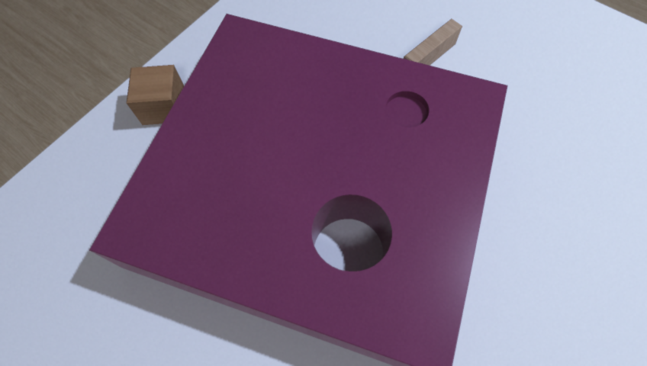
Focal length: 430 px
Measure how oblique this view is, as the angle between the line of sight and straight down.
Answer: Approx. 25 degrees
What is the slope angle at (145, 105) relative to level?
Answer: Approx. 89 degrees
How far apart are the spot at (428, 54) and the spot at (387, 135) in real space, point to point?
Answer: Approx. 4in
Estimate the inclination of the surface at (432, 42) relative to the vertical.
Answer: Approx. 90 degrees
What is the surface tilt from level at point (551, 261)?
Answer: Approx. 0 degrees
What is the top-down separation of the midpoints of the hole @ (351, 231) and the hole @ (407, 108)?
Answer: Approx. 3in
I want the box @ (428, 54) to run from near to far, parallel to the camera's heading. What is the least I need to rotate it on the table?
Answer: Approx. 48 degrees
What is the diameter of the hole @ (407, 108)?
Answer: Approx. 1in
